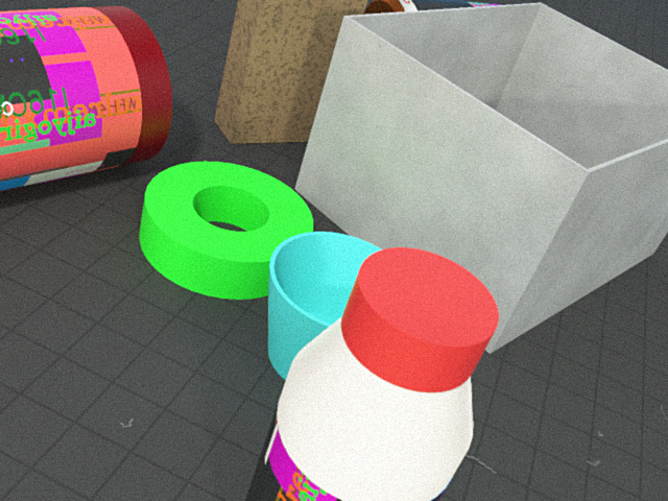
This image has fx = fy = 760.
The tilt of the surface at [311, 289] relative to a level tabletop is 78 deg.
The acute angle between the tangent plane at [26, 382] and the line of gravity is 90 deg.
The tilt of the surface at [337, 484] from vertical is 0 deg.
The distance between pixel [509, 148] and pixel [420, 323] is 152 mm.
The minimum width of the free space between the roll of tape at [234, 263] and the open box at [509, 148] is 25 mm.
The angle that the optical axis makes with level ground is 35 deg.
